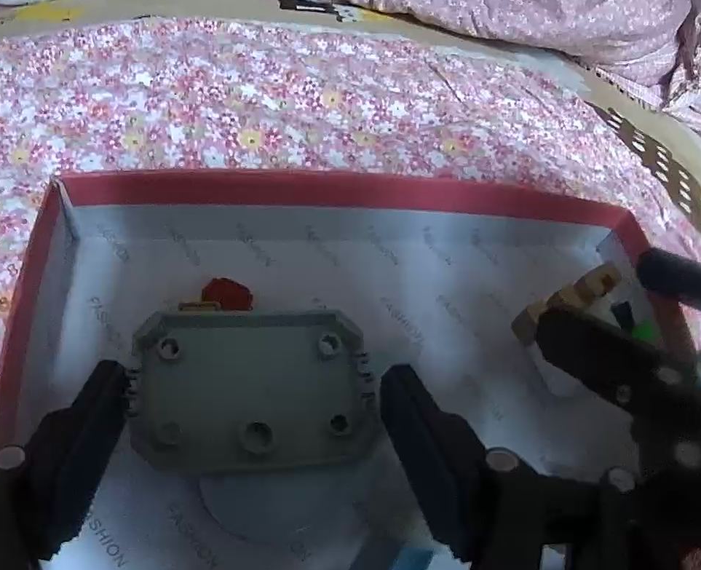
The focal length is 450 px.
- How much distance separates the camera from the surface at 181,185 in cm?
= 14.2
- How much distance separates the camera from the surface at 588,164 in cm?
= 34.6
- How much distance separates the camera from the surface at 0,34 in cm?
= 30.3
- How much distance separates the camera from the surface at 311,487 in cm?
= 11.7
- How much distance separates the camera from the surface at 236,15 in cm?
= 42.2
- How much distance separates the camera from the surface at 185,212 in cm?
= 15.1
